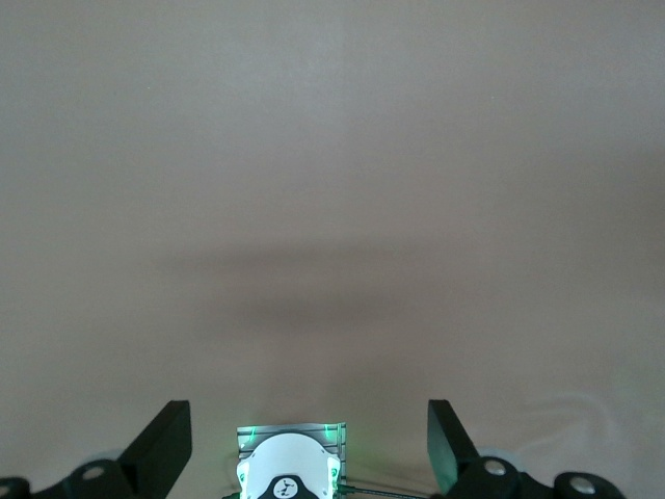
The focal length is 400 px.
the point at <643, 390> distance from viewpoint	76.4 centimeters
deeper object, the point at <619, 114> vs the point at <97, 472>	The point at <619, 114>
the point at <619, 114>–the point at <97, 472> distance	77.2 centimeters
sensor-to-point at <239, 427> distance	71.0 centimeters
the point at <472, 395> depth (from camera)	73.3 centimeters
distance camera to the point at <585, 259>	68.1 centimeters
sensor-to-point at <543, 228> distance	66.0 centimeters
